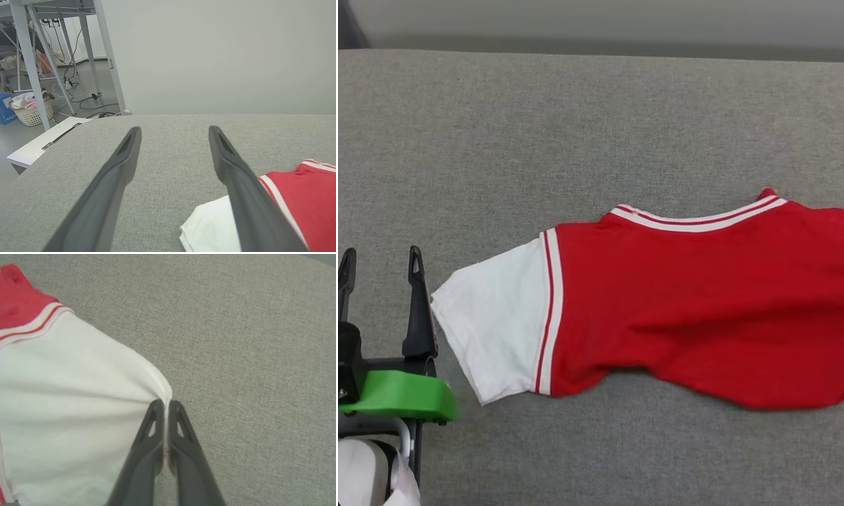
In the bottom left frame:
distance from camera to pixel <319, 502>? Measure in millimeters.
Close to 182 mm.
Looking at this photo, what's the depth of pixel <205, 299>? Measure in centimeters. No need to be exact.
Somewhere near 23 cm.
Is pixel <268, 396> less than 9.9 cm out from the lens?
nope
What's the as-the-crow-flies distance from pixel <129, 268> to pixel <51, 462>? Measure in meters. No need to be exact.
Just about 0.19 m.
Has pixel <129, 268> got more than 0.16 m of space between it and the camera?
yep
